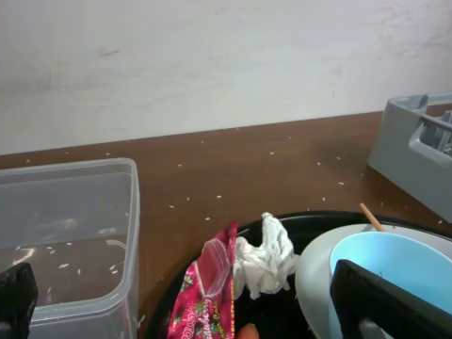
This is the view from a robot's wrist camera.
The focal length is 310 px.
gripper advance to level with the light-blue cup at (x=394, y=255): 93 mm
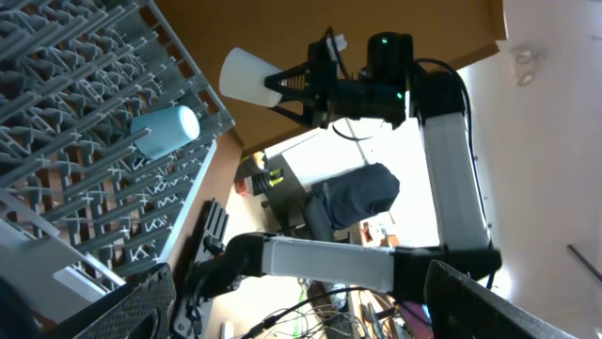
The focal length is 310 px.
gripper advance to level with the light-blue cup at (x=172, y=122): 391 mm
